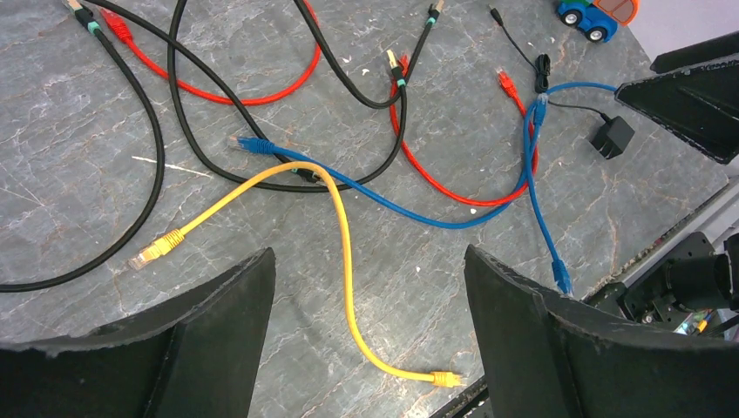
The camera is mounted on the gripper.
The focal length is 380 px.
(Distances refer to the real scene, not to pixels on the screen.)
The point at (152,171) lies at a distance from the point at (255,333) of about 28 cm.
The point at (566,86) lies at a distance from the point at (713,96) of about 31 cm.
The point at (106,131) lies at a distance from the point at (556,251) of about 48 cm.
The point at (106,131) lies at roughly 33 cm from the camera.
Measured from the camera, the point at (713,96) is 23 cm away.
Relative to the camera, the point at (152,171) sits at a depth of 33 cm.
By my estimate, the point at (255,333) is 12 cm from the camera.
